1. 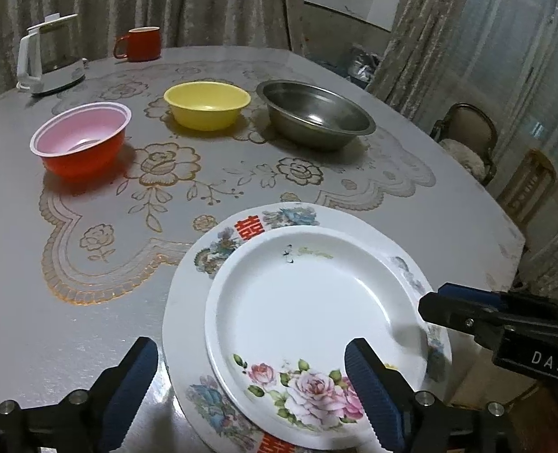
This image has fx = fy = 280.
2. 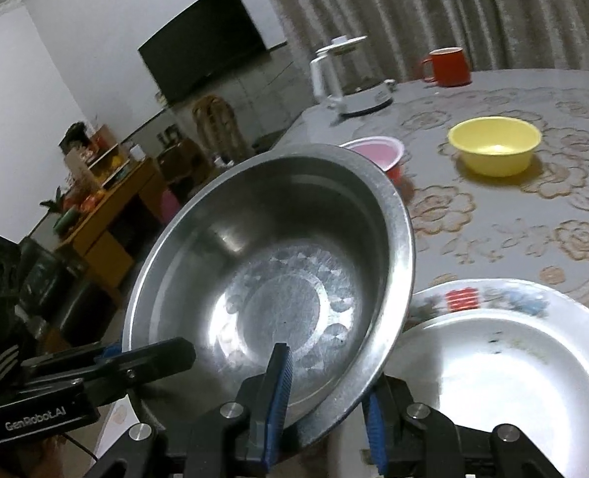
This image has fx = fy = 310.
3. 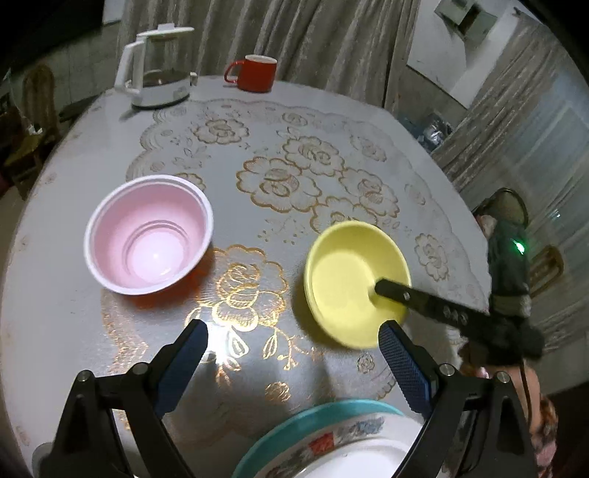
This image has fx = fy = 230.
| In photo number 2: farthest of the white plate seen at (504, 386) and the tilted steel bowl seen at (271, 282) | The tilted steel bowl. |
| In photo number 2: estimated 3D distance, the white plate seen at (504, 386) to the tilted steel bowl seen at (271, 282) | 158 mm. |
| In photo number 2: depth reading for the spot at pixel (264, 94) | 2044 mm. |
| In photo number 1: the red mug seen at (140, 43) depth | 509 mm. |
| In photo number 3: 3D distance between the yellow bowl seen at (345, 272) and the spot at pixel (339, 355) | 84 mm. |
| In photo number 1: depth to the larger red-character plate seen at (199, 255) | 169 mm. |
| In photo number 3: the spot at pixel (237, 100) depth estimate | 390 mm. |
